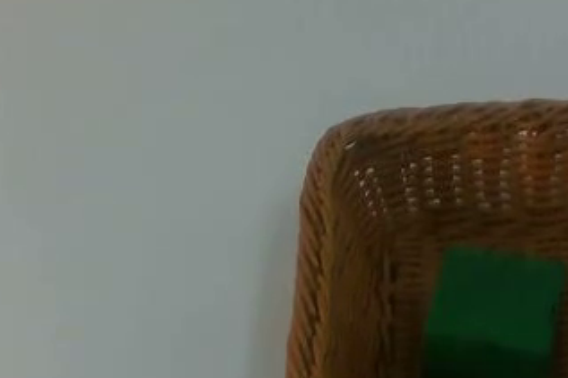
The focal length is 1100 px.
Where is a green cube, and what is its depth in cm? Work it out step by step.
Position in the image: (495, 328)
Opposite edges: (423, 325), (556, 344)
Size in pixels = sqrt((556 - 423)^2 + (344 - 325)^2) = 134 px
Physical size: about 5.0 cm
Depth = focal length * physical size / size in pixels = 1100 * 5.0 / 134 = 41.0 cm
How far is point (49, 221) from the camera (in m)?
0.571
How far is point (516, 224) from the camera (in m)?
0.517
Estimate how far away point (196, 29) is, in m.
0.664
